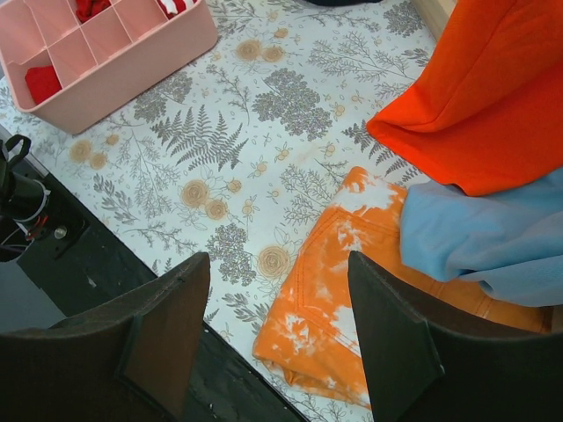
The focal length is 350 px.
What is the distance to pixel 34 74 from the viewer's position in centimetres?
51.3

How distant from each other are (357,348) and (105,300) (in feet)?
1.079

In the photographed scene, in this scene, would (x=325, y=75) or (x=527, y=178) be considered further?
(x=325, y=75)

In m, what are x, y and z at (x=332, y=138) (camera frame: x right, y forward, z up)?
(0.066, 0.455, 0.101)

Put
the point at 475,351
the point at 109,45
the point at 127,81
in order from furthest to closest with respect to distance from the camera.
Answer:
the point at 109,45 > the point at 127,81 > the point at 475,351

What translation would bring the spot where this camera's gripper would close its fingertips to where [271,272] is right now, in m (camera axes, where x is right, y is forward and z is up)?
(-0.011, 0.271, -0.051)

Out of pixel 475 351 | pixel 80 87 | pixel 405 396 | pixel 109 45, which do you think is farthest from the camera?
pixel 109 45

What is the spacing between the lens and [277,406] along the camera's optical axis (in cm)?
38.0

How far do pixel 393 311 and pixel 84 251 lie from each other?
50.1 cm

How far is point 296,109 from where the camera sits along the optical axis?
0.477 m

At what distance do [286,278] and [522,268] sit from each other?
23.6 centimetres

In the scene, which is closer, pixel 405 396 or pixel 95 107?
pixel 405 396

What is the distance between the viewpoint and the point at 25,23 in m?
0.555

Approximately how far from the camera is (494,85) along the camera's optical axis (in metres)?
0.303

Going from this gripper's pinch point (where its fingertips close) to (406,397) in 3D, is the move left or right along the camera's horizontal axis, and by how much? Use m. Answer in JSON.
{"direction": "right", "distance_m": 0.030}

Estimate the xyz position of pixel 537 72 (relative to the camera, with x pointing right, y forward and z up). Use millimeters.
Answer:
(219, 292, 122)

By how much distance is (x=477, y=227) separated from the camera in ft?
1.125

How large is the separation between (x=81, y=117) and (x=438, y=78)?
1.605ft

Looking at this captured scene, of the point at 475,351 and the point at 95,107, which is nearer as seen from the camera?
the point at 475,351

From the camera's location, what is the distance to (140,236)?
0.470 meters

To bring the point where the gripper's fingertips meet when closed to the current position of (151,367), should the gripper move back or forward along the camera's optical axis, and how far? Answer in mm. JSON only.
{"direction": "back", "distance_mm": 66}

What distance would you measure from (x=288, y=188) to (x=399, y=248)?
0.537 feet

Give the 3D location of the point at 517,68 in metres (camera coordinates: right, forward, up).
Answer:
(0.196, 0.283, 0.122)

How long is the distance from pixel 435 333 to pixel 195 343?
0.088 meters

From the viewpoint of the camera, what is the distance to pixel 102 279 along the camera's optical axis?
46.4cm

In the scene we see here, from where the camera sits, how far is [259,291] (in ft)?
1.367

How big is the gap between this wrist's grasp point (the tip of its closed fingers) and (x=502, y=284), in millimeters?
166
